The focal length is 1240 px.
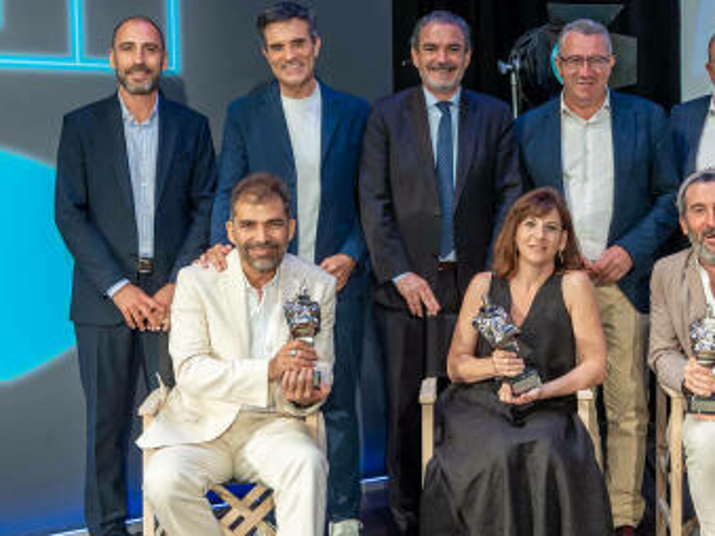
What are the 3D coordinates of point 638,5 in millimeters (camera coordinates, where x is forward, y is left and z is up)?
(7109, -1625, 1523)

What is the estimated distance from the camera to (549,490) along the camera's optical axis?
11.7ft

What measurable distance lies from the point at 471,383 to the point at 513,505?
48 centimetres

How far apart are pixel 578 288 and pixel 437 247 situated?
1.84 feet

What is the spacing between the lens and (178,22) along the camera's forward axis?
487cm

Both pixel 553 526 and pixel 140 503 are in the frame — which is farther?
pixel 140 503

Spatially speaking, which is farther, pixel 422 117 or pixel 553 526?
pixel 422 117

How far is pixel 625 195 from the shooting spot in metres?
4.28

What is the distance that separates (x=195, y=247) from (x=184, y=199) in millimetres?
188

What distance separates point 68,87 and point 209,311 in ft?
4.43

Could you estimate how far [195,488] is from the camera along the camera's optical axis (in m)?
3.56

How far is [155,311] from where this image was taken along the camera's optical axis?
417cm

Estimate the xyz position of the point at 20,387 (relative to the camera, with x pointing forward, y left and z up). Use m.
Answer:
(4.59, 1.22, -0.43)

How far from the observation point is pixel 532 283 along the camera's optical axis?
154 inches

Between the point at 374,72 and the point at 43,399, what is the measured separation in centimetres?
197

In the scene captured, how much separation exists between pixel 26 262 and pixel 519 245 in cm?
186

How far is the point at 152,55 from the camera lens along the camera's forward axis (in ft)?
13.6

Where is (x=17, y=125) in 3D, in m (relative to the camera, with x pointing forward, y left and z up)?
(4.54, 1.21, 0.51)

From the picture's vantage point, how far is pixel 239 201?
3621mm

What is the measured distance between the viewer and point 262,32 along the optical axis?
4.28m
